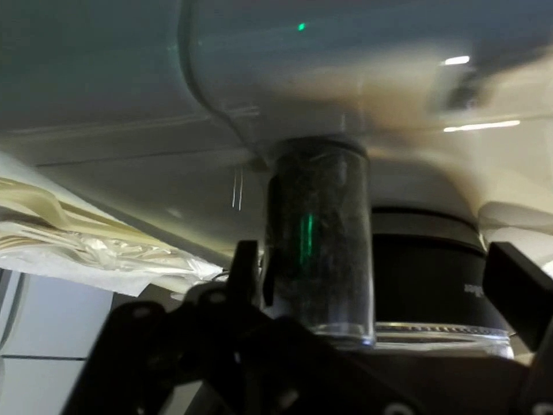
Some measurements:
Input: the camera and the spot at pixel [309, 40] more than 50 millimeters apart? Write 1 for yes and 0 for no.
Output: 1
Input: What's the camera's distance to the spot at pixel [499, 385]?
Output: approximately 84 millimeters
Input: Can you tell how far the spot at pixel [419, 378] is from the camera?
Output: approximately 87 millimeters
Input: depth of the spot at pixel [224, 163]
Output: approximately 186 millimeters
